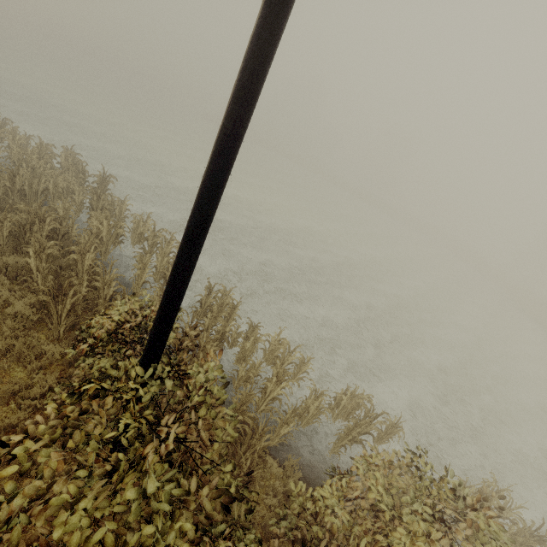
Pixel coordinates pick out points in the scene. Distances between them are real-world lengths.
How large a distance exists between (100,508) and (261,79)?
4.74 metres

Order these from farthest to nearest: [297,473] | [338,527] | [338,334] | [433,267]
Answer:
[433,267] > [338,334] > [297,473] > [338,527]

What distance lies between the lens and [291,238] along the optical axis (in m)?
21.7

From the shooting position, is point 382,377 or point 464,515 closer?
point 464,515

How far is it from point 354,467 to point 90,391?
5008 mm

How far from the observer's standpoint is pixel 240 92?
240 cm

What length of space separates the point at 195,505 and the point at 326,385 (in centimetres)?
806

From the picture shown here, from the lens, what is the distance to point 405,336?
642 inches

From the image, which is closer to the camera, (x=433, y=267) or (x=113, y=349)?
(x=113, y=349)

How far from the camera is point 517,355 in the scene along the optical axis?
856 inches

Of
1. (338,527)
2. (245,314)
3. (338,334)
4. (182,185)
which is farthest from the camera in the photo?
(182,185)

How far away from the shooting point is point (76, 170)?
515 inches

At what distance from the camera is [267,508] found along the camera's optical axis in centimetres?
623

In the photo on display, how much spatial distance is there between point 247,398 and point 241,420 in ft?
2.77

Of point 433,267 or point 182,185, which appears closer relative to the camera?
point 182,185

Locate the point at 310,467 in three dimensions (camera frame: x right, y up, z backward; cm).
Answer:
(101, -528, -745)

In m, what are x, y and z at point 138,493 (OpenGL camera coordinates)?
(-1.43, -2.34, -2.90)

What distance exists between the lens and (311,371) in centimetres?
1066
